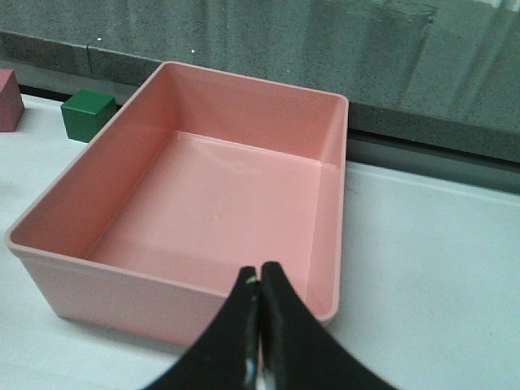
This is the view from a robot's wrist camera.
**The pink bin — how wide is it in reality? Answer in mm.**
About 238 mm, judging by the image.

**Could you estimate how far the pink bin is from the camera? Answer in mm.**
510 mm, roughly.

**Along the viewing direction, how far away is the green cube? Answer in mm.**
It's about 507 mm away.

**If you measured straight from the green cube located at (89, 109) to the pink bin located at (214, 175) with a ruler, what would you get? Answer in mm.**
My estimate is 176 mm.

